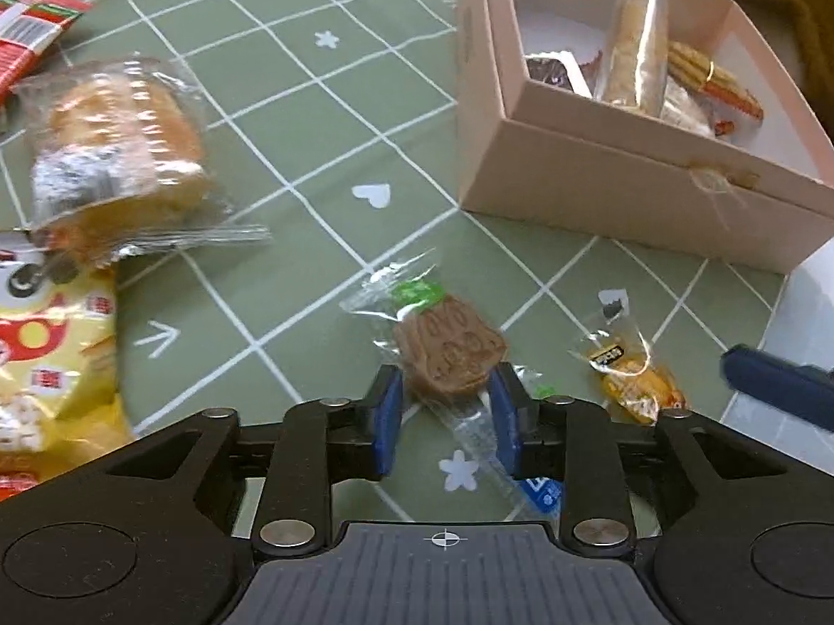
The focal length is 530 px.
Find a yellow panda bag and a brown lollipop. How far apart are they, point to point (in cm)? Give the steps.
Yellow panda bag: at (13, 350), depth ≈ 11.4 cm
Brown lollipop: at (451, 350), depth ≈ 15.6 cm
Gap across the image ≈ 12.6 cm
Depth gap = 15.6 − 11.4 = 4.2 cm
Straight-line distance = √(gap across the image² + depth gap²) = √(12.6² + 4.2²) = 13.3 cm
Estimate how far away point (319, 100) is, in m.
0.237
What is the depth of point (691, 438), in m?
0.081
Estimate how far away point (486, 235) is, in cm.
21.7
